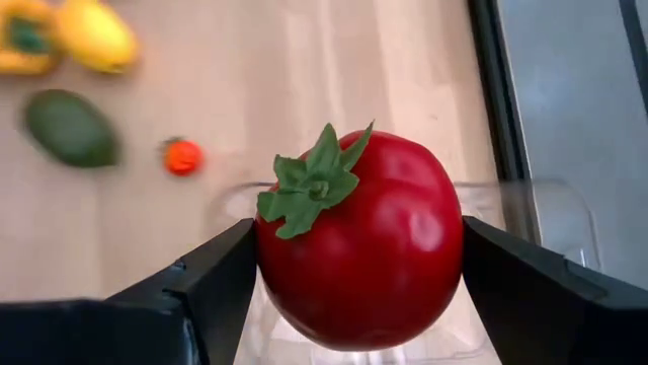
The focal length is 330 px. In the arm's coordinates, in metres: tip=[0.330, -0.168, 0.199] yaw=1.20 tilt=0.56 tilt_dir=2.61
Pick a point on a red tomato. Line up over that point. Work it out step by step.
Red tomato: pixel (360, 238)
Going straight down, the gripper lands at: (353, 239)
Gap right in the picture ≈ -0.004 m
Gap up in the picture ≈ 0.000 m
Picture right, in the arm's axes = (cos(yaw), sin(yaw)) = (cos(1.20), sin(1.20)) = (0.362, 0.932)
Picture up, in the arm's axes = (-sin(yaw), cos(yaw)) = (-0.932, 0.362)
Move = gap right · picture right + gap up · picture up = -0.004 · (0.362, 0.932) + 0.000 · (-0.932, 0.362) = (-0.001, -0.004) m
Goal = tip + move = (0.330, -0.168) + (-0.001, -0.004) = (0.329, -0.172) m
Length of the move = √((-0.001)² + (-0.004)²) = 0.004 m
Already lined up (within 0.02 m)? 0.004 < 0.02, so yes
